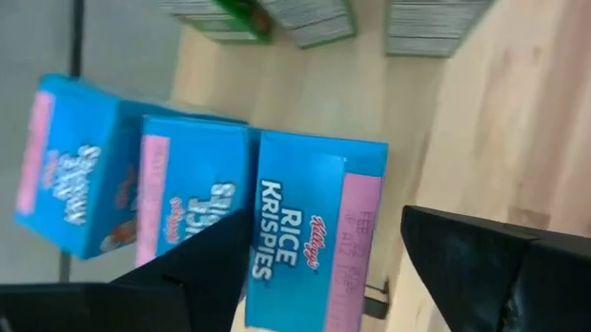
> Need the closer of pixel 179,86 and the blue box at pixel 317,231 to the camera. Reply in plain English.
The blue box at pixel 317,231.
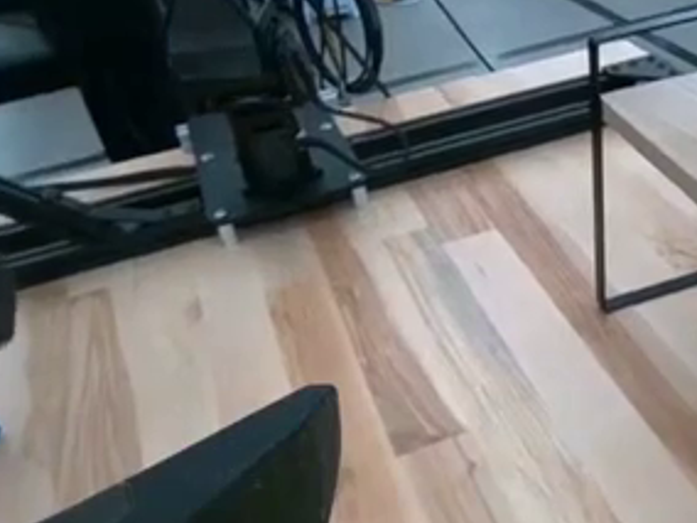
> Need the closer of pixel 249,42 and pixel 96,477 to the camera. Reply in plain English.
Pixel 96,477.
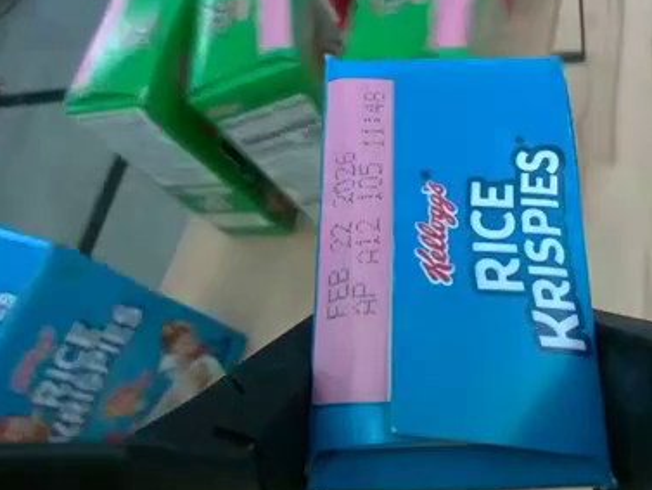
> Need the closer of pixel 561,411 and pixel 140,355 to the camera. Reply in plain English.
Pixel 561,411.
